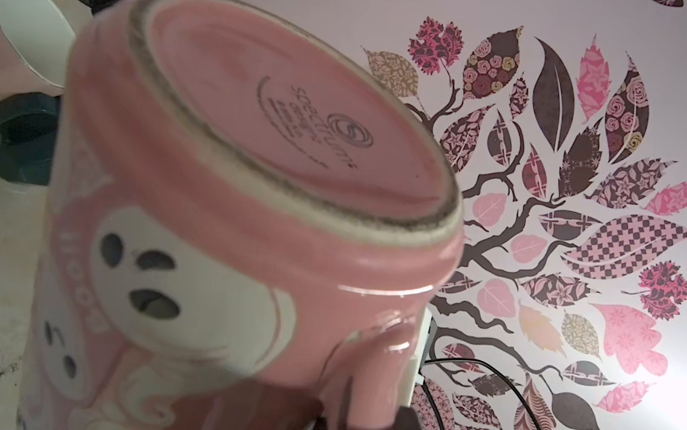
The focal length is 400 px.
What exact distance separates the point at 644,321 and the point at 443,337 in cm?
32.2

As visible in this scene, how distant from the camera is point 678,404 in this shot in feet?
2.07

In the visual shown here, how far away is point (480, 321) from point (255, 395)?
64.4cm

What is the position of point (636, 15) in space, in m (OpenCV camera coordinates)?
(0.467, -0.296, 0.616)

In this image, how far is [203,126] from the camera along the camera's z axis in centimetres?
6.4

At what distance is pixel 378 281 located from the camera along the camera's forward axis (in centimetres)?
7.0

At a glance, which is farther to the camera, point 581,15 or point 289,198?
point 581,15

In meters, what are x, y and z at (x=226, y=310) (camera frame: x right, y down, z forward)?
(-0.019, 0.015, 0.067)

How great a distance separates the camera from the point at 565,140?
634 mm

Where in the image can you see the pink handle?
(374, 366)

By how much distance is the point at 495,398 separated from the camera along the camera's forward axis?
2.160 ft

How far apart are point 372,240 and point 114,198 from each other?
4.2cm

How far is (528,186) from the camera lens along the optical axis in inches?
25.28

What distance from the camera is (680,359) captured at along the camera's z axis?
62.8cm

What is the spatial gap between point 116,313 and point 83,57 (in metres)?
0.04

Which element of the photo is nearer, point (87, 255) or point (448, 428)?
point (87, 255)

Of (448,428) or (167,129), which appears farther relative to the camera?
(448,428)

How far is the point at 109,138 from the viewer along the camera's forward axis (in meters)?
0.06
